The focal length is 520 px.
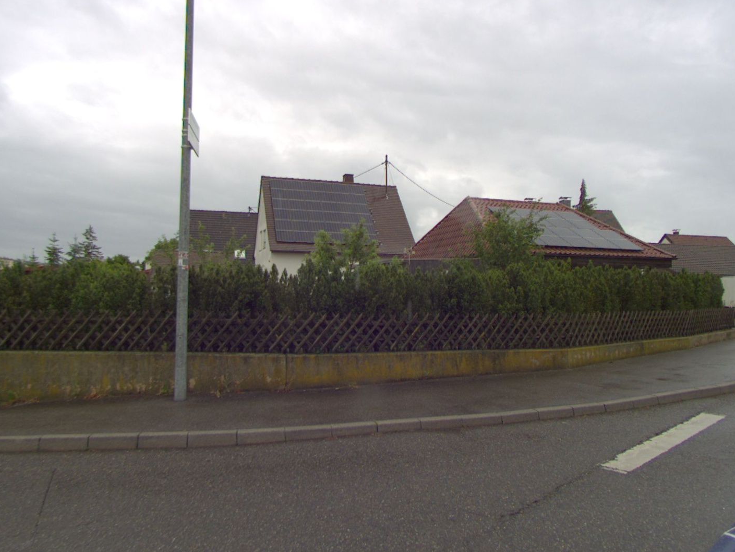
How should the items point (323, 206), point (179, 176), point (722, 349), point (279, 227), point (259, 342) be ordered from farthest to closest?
point (323, 206)
point (279, 227)
point (722, 349)
point (259, 342)
point (179, 176)

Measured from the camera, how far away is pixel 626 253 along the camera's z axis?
63.4 ft

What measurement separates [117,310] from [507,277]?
6.38m

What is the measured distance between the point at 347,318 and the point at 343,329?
197 millimetres

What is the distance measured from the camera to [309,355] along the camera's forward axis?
7425 mm

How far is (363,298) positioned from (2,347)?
5.35 m

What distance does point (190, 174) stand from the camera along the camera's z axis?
6820 millimetres

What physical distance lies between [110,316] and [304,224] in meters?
24.1

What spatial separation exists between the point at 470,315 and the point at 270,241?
72.9 feet

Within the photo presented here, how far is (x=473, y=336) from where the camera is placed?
862cm

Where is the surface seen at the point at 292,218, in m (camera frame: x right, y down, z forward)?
(-4.61, -3.40, 31.24)

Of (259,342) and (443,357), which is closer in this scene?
(259,342)

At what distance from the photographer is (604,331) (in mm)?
10067

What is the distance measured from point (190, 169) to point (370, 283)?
305 cm

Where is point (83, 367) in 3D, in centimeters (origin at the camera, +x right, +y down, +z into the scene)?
(-405, 125, 706)

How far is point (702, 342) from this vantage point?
41.6 feet

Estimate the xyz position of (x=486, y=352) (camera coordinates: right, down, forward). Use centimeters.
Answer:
(191, 120, 859)

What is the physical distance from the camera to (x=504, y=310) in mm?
8853

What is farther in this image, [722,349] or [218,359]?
[722,349]

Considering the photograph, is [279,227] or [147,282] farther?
[279,227]

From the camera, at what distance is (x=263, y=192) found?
3330 cm

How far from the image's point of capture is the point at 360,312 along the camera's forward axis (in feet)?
26.5

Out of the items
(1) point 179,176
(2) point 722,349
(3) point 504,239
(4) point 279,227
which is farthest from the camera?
(4) point 279,227
